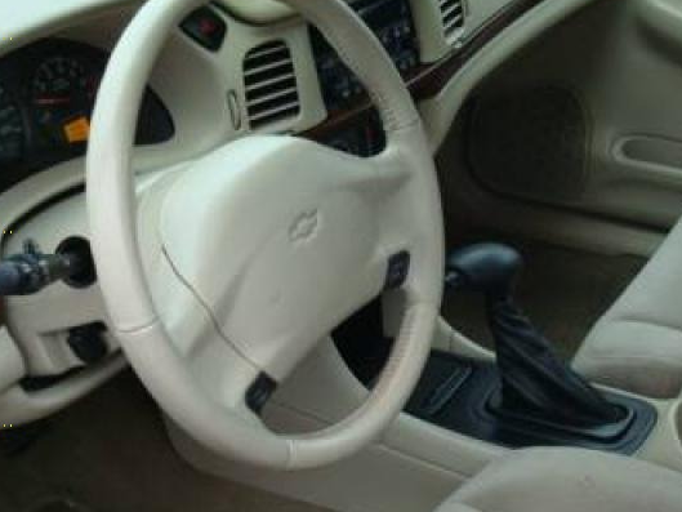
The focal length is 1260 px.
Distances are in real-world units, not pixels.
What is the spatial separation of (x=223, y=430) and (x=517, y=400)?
27.7 inches

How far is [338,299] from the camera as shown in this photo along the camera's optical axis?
4.46 ft

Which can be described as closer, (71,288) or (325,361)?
(71,288)

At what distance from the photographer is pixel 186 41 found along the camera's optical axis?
154cm

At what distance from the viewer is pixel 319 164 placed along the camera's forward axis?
4.36ft

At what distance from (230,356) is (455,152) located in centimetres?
161

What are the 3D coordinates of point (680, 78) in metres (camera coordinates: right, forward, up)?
(0.68, 2.53, 0.36)

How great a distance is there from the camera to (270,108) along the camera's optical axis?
1661mm

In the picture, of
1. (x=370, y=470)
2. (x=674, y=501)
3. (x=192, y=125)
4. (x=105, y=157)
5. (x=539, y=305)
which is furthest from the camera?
(x=539, y=305)

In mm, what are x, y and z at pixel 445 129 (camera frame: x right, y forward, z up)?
(180, 2171, 218)

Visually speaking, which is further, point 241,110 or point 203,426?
point 241,110

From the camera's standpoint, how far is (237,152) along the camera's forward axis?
4.23ft

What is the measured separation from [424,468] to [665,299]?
1.38ft

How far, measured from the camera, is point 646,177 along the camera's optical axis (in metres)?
2.60

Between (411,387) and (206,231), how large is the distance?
303 millimetres

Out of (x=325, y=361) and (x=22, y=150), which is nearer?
(x=22, y=150)

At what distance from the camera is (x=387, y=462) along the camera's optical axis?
182 cm

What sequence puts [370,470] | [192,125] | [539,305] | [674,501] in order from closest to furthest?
[674,501], [192,125], [370,470], [539,305]

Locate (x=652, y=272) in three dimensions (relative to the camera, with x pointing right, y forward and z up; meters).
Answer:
(0.46, 1.84, -0.02)

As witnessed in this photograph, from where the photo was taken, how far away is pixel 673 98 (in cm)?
254

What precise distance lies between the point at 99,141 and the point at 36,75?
42 centimetres

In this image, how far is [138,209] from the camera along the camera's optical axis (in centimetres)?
127

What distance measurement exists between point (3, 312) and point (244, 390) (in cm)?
29
